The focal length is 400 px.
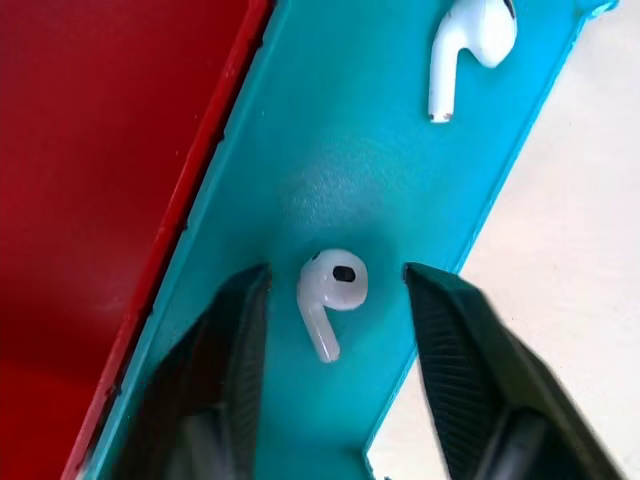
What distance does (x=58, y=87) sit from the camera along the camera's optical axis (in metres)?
0.104

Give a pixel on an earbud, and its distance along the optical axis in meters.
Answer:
(330, 296), 0.100 meters

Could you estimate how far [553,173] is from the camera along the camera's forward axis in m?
0.127

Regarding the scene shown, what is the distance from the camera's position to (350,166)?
10.4 cm

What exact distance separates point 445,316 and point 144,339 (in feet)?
0.209

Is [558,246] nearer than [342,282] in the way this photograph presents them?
No

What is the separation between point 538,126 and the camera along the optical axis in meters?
0.120

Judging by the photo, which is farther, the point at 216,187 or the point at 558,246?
the point at 558,246

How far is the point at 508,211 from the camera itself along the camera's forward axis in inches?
4.98

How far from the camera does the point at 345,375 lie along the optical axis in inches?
4.56

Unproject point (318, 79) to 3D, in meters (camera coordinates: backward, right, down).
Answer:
(-0.096, 0.001, -0.039)

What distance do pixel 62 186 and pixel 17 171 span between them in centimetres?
1.2

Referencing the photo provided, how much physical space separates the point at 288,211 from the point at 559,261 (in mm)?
104

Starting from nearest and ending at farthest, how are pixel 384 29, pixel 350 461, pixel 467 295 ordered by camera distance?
pixel 467 295 → pixel 384 29 → pixel 350 461

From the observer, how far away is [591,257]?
14.4 cm

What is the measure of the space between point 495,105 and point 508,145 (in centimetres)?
1.3

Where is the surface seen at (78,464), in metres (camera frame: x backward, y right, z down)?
(-0.077, -0.047, 0.045)

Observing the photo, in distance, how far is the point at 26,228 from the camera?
0.110 metres
